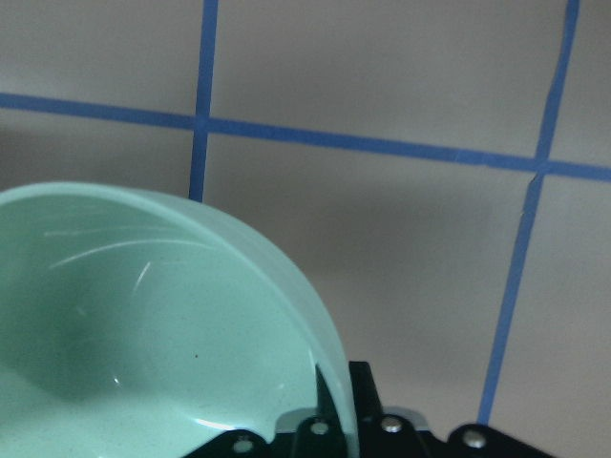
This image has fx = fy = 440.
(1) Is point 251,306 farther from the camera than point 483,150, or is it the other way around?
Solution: point 483,150
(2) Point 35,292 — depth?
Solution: approx. 18.3 cm
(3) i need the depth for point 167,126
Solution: approx. 30.4 cm
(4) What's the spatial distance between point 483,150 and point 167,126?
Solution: approx. 21.8 cm
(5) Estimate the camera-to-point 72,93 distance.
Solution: approx. 30.1 cm
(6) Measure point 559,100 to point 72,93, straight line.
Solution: approx. 33.1 cm
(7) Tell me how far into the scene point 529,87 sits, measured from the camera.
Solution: approx. 29.7 cm
